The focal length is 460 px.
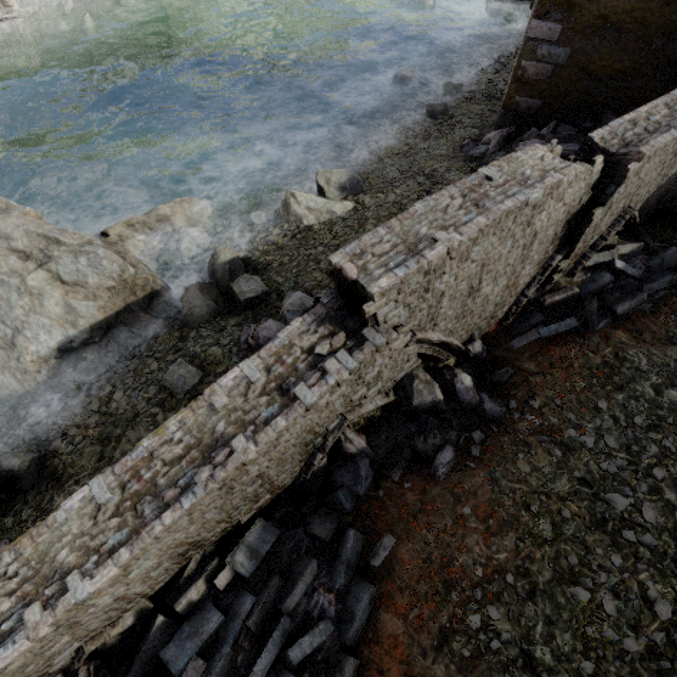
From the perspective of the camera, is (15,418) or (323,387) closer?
(323,387)

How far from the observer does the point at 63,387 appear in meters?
9.32

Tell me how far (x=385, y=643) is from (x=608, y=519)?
3.35 m

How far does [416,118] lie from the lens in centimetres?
1546

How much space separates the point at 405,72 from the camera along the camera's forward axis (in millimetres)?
17274

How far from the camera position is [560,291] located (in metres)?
8.28

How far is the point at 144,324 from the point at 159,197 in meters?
7.10

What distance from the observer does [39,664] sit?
188 inches

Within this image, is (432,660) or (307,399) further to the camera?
(432,660)

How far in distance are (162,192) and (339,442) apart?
12.3 m

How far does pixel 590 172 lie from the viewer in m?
6.80

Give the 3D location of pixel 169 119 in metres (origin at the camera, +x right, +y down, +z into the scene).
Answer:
(-7.11, -9.20, 18.35)

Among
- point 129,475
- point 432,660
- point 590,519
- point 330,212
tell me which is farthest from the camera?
point 330,212

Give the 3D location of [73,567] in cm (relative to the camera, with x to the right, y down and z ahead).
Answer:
(-268, 229, 456)

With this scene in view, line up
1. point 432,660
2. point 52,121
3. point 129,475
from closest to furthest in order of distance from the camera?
point 129,475 < point 432,660 < point 52,121

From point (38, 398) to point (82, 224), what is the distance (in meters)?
7.38

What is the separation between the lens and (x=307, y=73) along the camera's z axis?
2011 centimetres

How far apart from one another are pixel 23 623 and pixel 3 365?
6.95m

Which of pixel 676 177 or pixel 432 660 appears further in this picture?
pixel 676 177

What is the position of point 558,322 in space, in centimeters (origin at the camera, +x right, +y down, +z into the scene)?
(370, -31, 806)

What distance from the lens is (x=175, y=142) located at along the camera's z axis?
17456 mm

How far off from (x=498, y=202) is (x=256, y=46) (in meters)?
20.9

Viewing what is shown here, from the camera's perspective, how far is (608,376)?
25.2 feet
